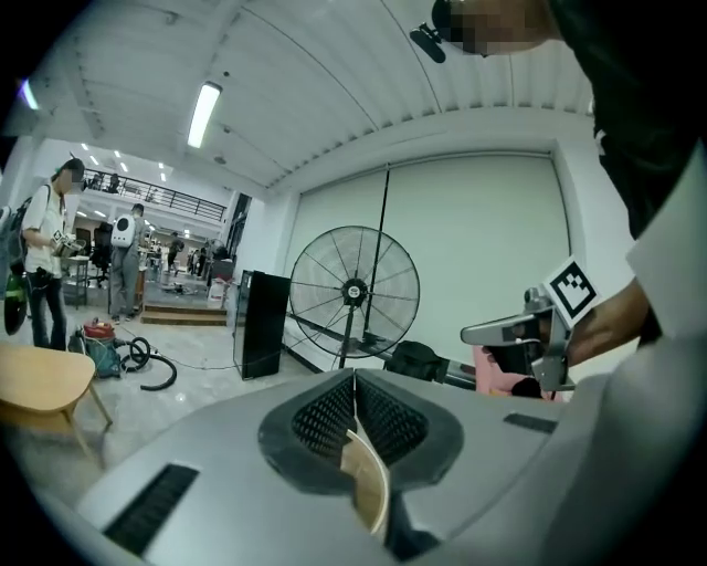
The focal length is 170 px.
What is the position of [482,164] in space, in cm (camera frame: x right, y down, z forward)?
(124.8, -119.2, 117.1)

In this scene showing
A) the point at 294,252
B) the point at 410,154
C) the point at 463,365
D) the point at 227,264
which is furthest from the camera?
the point at 227,264

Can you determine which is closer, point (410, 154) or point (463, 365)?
point (463, 365)

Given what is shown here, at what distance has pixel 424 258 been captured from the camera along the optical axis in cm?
148.1

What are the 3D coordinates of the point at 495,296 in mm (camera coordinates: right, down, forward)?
(1131, 88, 1103)

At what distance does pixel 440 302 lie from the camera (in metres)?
1.37

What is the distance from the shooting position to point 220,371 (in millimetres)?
1328

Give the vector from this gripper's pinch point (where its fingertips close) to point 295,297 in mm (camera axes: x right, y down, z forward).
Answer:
(-353, 17, 833)

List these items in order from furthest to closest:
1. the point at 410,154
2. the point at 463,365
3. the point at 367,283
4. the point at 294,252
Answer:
the point at 294,252, the point at 410,154, the point at 463,365, the point at 367,283

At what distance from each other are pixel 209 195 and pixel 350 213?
807.6 centimetres

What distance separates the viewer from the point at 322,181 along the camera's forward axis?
7.722 ft

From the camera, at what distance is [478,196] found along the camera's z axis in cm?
120.5

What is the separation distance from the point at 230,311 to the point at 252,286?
70.38 inches

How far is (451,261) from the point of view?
1.34m

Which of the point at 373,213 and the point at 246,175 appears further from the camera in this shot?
the point at 246,175

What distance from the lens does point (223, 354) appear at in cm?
166.9

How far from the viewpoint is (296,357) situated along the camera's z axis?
2097mm

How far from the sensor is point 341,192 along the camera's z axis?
2.20 m

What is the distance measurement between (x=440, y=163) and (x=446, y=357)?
76.45 inches

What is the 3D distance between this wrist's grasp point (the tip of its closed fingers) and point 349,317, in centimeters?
94.8

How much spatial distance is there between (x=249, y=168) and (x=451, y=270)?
3.73m

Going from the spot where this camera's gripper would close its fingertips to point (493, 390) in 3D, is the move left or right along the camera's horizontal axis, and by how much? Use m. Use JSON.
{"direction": "right", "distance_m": 0.749}

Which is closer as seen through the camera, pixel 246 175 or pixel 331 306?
pixel 331 306

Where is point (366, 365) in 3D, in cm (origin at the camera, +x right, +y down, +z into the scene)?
(11.7, 78.9, 155.7)

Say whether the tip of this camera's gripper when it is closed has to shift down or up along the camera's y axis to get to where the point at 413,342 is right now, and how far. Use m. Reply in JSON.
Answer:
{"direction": "down", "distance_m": 0.443}

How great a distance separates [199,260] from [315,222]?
5974mm

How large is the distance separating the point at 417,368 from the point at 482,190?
1.67 m
